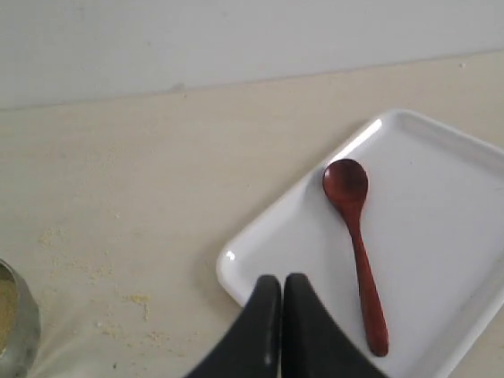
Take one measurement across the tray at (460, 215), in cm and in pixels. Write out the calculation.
Actual size ≈ 20.4 cm
Edge pixels: (309, 172), (496, 311)
Size in pixels = √((496 - 309)² + (311 - 172)²) = 233 px
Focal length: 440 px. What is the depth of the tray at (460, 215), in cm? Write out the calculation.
Depth = focal length · actual size / size in pixels = 440 · 20.4 / 233 = 38.5 cm
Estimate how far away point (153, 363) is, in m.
0.344
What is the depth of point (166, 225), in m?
0.437
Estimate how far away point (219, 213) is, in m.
0.435
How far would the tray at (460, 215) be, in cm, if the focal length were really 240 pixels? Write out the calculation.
Depth = focal length · actual size / size in pixels = 240 · 20.4 / 233 = 21.0 cm
